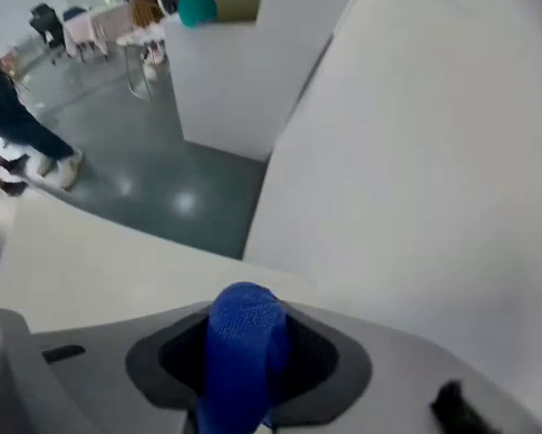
distance camera to the point at (277, 141): 91.8 centimeters
camera-nearest of the point at (106, 204) and the point at (167, 88): the point at (106, 204)
distance camera to the point at (184, 143): 101.3 centimeters
